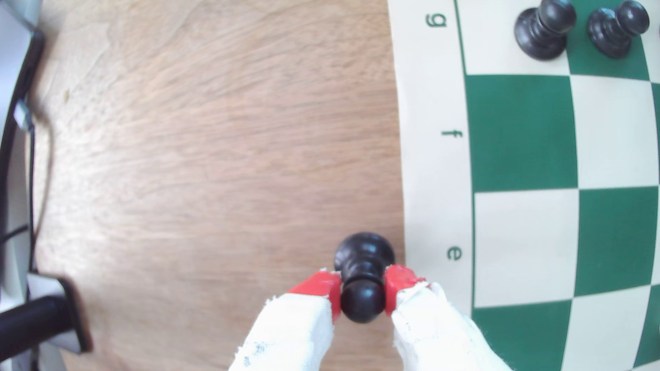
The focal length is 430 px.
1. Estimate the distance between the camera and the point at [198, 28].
0.140 meters from the camera.
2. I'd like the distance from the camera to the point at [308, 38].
Around 0.133 meters.
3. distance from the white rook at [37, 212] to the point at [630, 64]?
I can't see the white rook here.
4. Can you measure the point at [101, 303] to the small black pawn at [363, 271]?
About 0.138 meters apart.
